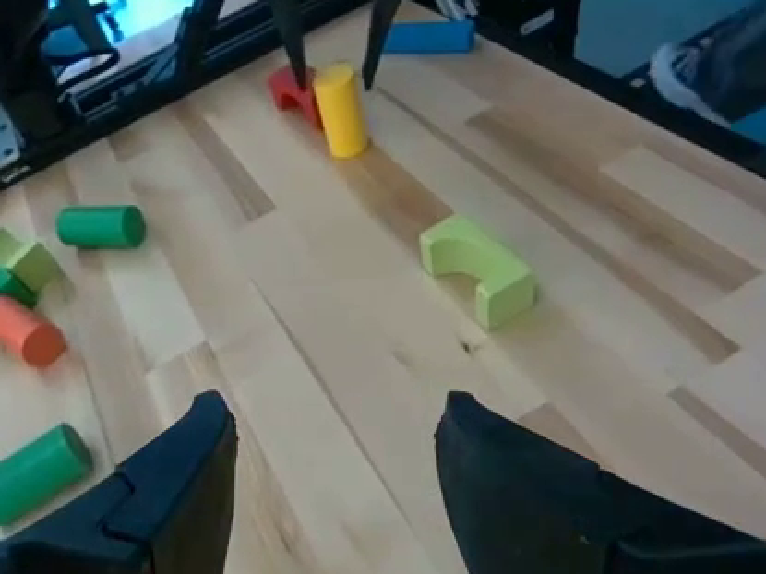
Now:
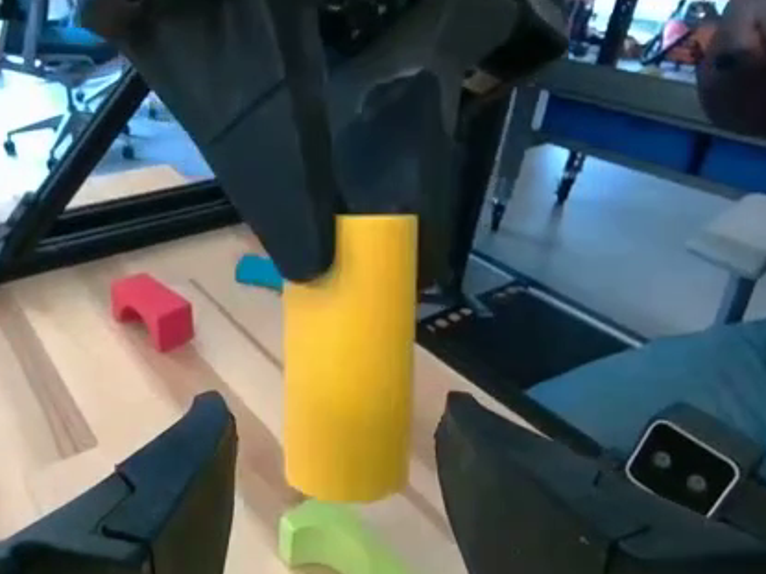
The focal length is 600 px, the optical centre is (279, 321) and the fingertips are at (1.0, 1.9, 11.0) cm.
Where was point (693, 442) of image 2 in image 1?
out of view
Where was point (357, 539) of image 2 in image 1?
[482, 244]
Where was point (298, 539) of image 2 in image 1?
[435, 253]
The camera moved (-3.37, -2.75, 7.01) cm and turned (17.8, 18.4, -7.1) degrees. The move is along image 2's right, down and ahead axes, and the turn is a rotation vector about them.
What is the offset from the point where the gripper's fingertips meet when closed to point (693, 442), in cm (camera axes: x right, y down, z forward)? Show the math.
In image 1: out of view, so can't triangulate
Depth: about 29.1 cm
Right of the camera: about 20.4 cm
Down from the camera: about 5.9 cm
From the fingertips = (right, down, depth) - fingertips = (20.4, 5.9, 29.1) - (1.0, 1.9, 11.0) = (19.4, 4.0, 18.1) cm
Between the fingers? no
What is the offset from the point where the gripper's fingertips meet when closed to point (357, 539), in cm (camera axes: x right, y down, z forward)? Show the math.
In image 1: (482, 244)
Lens distortion: small
Corrected for the turn = (482, 244) rotated by (-17.8, -18.4, 7.1) degrees = (278, 445)
Parallax in y = 445 - 539 = -94 px
Pixels from centre = 445 - 321 = 124 px
Depth = (focal length * move down - pixels from centre * move ahead) / parallax = (600 * (-2.75) - 124 * 7.01) / (-94) = (-1650 - 869.24) / (-94) = -2519.24 / (-94) = 26.8 cm
Right of the camera = (x - centre x) * depth / focal length = (357 - 279) * 26.8 / 600 = 3.5 cm
Down from the camera = (y - centre y) * depth / focal length = (539 - 321) * 26.8 / 600 = 9.7 cm
From the fingertips = (right, down, depth) - fingertips = (3.5, 9.7, 26.8) - (1.0, 1.9, 11.0) = (2.5, 7.8, 15.8) cm
Between the fingers? no
